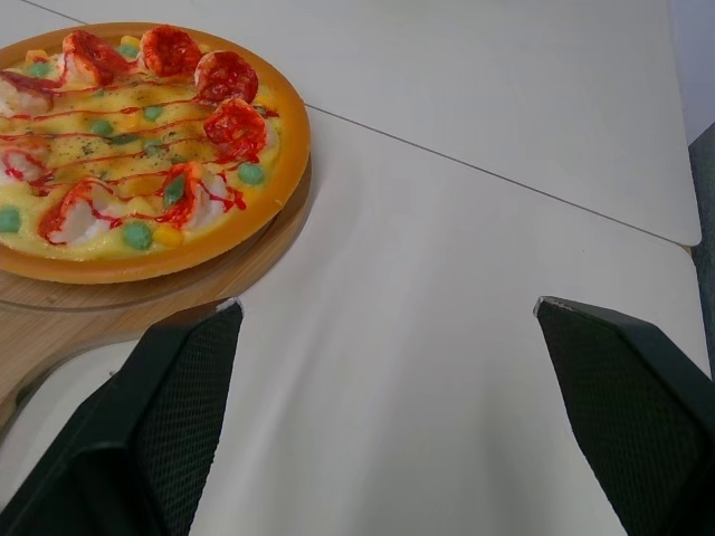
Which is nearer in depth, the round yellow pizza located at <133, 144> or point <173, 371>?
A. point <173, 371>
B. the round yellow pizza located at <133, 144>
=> A. point <173, 371>
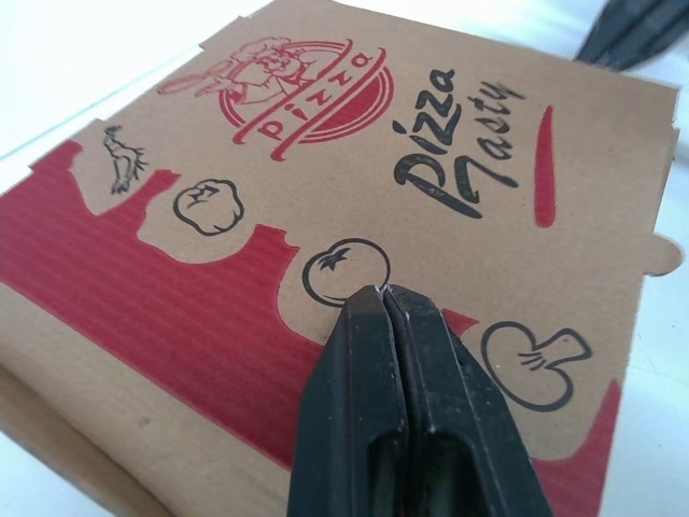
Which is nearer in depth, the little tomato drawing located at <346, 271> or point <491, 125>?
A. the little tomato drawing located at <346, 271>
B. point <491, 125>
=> A. the little tomato drawing located at <346, 271>
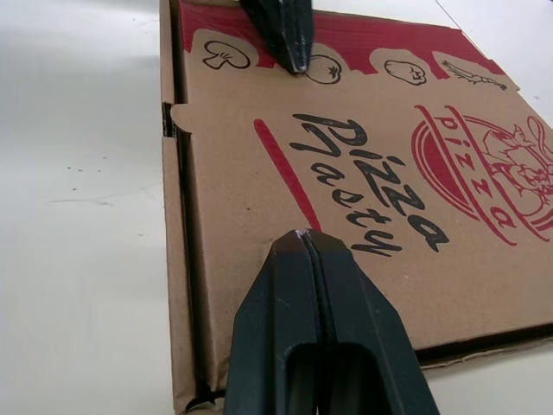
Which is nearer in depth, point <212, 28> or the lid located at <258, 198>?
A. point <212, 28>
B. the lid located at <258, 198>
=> B. the lid located at <258, 198>
